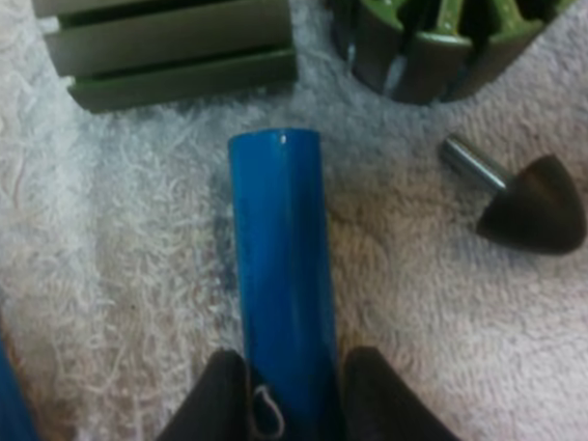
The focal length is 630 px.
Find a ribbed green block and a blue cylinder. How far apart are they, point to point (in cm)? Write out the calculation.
Ribbed green block: at (166, 21), depth ≈ 10.3 cm
Blue cylinder: at (278, 255), depth ≈ 9.7 cm
Offset across the image ≈ 4.2 cm
Depth offset = 10.3 - 9.7 = 0.6 cm
Distance = √(offset across the image² + depth offset²) = √(4.2² + 0.6²) = 4.2 cm
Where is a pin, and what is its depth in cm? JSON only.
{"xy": [528, 203], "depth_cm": 11.4}
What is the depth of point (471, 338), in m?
0.13
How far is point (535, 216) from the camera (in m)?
0.11
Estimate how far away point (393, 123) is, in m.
0.13
